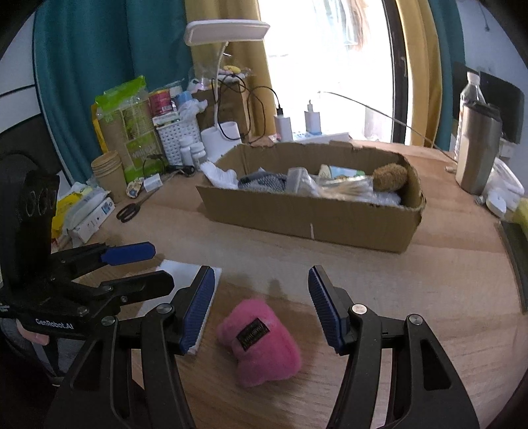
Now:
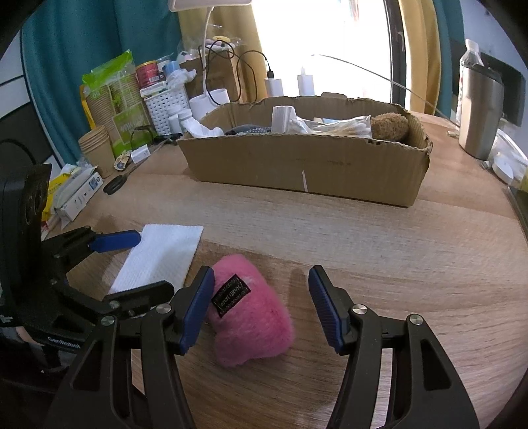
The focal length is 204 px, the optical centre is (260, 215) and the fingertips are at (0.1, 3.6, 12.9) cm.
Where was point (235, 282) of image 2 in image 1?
[258, 324]
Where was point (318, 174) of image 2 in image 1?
[324, 226]
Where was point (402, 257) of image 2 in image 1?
[392, 299]
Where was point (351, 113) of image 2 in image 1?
[355, 161]
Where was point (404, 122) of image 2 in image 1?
[403, 174]
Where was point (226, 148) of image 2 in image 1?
[242, 200]
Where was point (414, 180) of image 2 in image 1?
[408, 233]
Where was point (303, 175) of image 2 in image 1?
[311, 226]
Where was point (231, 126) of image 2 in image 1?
[244, 169]
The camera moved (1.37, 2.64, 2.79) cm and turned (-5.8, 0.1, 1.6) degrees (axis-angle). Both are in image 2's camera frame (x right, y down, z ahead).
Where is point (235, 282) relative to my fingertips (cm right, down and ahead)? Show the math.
In image 1: (258, 324)
Lens distortion: significant, but it mostly cancels in the depth
With the camera's turn undone = (258, 324) rotated by (5.8, -0.1, -1.6) degrees = (260, 299)
Disparity in x = 260 - 235 = 25 px
Pixels from centre = 260 - 260 = 0 px
Depth = (focal length * move right - pixels from centre * move ahead) / disparity = (204 * 1.37 - 0 * 2.79) / 25 = (279.48 - 0) / 25 = 279.48 / 25 = 11.2 cm
Right of the camera = (x - centre x) * depth / focal length = (235 - 260) * 11.2 / 204 = -1.4 cm
Down from the camera = (y - centre y) * depth / focal length = (282 - 215) * 11.2 / 204 = 3.7 cm
Offset = (right, down, depth) - fingertips = (-1.4, 3.7, 11.2) - (0.1, 3.6, 12.9) = (-1.5, 0.1, -1.7) cm
Between the fingers? yes
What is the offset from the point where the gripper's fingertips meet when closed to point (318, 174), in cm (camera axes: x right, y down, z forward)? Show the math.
In image 1: (324, 226)
Lens distortion: too large to triangulate
Estimated depth: about 17.4 cm
Right of the camera: about 5.1 cm
Down from the camera: about -3.7 cm
Offset = (right, down, depth) - fingertips = (5.1, -3.7, 17.4) - (0.1, 3.6, 12.9) = (5.0, -7.3, 4.5) cm
Between the fingers? no
